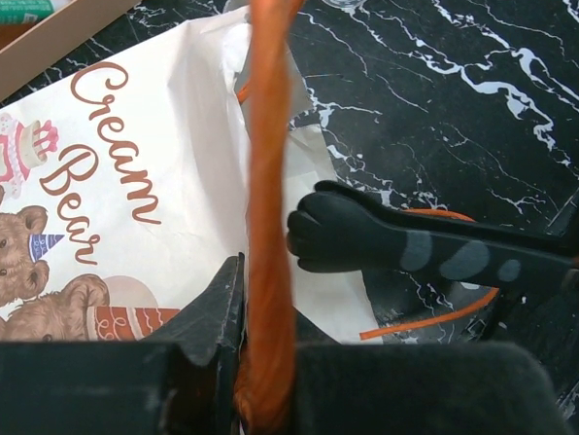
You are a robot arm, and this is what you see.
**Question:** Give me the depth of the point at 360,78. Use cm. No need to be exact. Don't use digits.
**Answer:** thirty-seven centimetres

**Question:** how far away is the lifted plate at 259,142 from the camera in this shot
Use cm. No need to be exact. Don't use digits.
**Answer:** not in this picture

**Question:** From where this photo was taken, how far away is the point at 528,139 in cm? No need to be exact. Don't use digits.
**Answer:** thirty-six centimetres

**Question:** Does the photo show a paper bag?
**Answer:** yes

